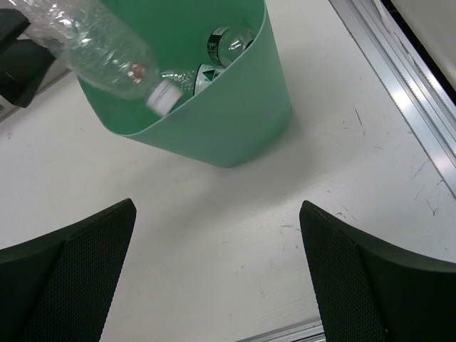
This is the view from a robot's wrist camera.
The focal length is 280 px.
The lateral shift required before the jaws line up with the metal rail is 27.2 cm right.
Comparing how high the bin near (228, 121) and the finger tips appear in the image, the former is higher.
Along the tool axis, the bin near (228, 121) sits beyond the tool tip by 17.4 cm.
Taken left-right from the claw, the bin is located 0.5 cm right.
